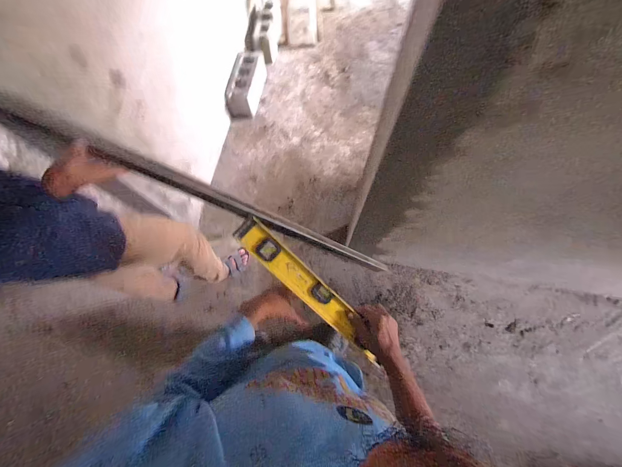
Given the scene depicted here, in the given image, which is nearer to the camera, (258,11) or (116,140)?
(116,140)

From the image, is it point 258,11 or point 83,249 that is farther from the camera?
point 258,11

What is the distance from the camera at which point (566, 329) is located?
1383 mm

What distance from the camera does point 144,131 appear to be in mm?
1042

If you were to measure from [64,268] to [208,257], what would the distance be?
56.8 cm

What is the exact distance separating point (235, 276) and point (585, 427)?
76.49 inches

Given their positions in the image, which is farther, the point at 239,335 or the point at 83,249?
the point at 83,249

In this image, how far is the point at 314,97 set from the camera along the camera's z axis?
6.203 feet

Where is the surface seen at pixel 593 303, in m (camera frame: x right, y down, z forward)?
(1.459, 0.363, 1.376)

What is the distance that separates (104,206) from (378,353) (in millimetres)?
806

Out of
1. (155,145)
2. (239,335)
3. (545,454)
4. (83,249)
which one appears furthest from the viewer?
(545,454)

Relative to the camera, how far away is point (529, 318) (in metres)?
1.374

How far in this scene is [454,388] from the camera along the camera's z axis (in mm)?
1338

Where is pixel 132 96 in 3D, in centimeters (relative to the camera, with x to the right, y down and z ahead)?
(-66.2, -50.8, 98.8)

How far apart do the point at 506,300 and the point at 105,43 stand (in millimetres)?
2057

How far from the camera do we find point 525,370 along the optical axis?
1.352 m

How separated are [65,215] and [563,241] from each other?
198.3 cm

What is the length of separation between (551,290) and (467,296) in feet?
1.394

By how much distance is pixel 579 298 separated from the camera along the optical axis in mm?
1386

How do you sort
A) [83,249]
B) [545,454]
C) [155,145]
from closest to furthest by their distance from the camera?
[83,249] < [155,145] < [545,454]

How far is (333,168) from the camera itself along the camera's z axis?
1681 millimetres

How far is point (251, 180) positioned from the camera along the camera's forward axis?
1.674 metres

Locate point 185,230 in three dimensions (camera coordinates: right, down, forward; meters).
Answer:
(-0.494, -0.011, 1.048)
